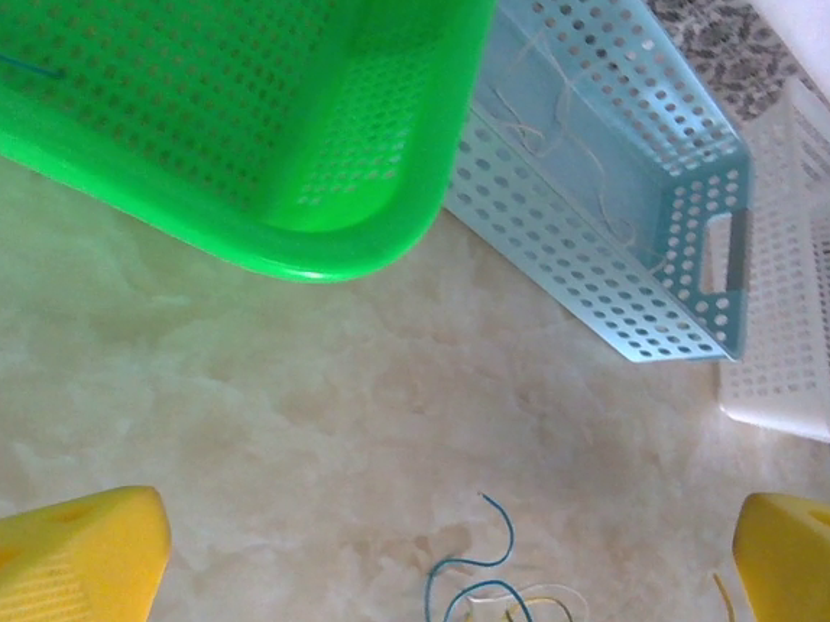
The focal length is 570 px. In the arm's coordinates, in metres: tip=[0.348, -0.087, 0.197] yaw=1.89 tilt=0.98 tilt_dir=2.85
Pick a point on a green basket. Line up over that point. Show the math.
Green basket: pixel (263, 107)
Going straight down, the gripper lands at: (151, 495)
Error right in the picture ≈ 0.023 m
Error up in the picture ≈ 0.187 m
Picture right, in the arm's axes = (cos(yaw), sin(yaw)) = (cos(1.89), sin(1.89)) = (-0.314, 0.949)
Picture up, in the arm's axes = (-sin(yaw), cos(yaw)) = (-0.949, -0.314)
Move = error right · picture right + error up · picture up = 0.023 · (-0.314, 0.949) + 0.187 · (-0.949, -0.314) = (-0.185, -0.037) m
New position = tip + move = (0.348, -0.087) + (-0.185, -0.037) = (0.163, -0.124) m
Distance to move = √((-0.185)² + (-0.037)²) = 0.189 m
Lined up before moving (within 0.02 m)? 0.189 ≥ 0.02, so no
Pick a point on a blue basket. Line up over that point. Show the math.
Blue basket: pixel (602, 162)
Going straight down, the gripper lands at: (151, 495)
Error right in the picture ≈ 0.305 m
Error up in the picture ≈ 0.265 m
Picture right, in the arm's axes = (cos(yaw), sin(yaw)) = (cos(1.89), sin(1.89)) = (-0.314, 0.949)
Picture up, in the arm's axes = (-sin(yaw), cos(yaw)) = (-0.949, -0.314)
Move = error right · picture right + error up · picture up = 0.305 · (-0.314, 0.949) + 0.265 · (-0.949, -0.314) = (-0.347, 0.206) m
New position = tip + move = (0.348, -0.087) + (-0.347, 0.206) = (0.001, 0.119) m
Distance to move = √((-0.347)² + 0.206²) = 0.404 m
Lined up before moving (within 0.02 m)? 0.404 ≥ 0.02, so no
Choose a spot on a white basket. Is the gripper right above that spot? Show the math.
White basket: pixel (826, 371)
Going straight down, the gripper lands at: (151, 495)
Error right in the picture ≈ 0.436 m
Error up in the picture ≈ 0.091 m
Picture right, in the arm's axes = (cos(yaw), sin(yaw)) = (cos(1.89), sin(1.89)) = (-0.314, 0.949)
Picture up, in the arm's axes = (-sin(yaw), cos(yaw)) = (-0.949, -0.314)
Move = error right · picture right + error up · picture up = 0.436 · (-0.314, 0.949) + 0.091 · (-0.949, -0.314) = (-0.223, 0.385) m
New position = tip + move = (0.348, -0.087) + (-0.223, 0.385) = (0.125, 0.298) m
Distance to move = √((-0.223)² + 0.385²) = 0.445 m
Lined up (within 0.02 m)? 0.445 ≥ 0.02, so no
